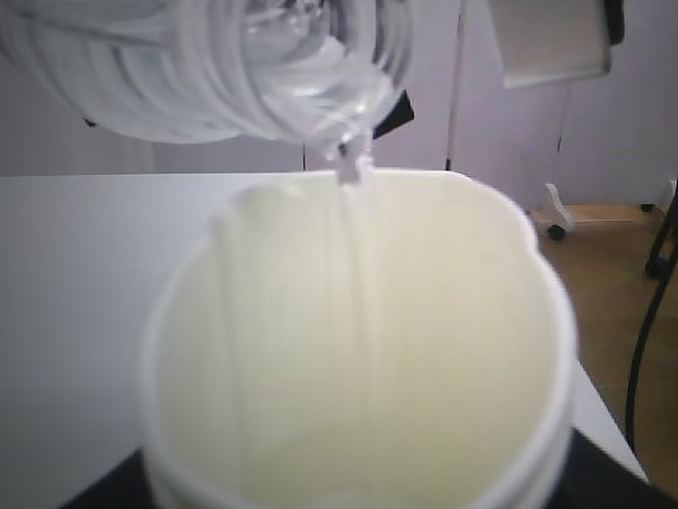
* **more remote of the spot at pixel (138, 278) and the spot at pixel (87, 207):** the spot at pixel (87, 207)
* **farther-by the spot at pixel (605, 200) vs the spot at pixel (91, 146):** 97 centimetres
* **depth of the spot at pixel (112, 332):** 34 centimetres
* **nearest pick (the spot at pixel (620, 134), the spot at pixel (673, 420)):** the spot at pixel (673, 420)
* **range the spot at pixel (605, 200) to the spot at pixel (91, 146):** 161 centimetres
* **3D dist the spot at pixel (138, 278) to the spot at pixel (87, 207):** 12 centimetres
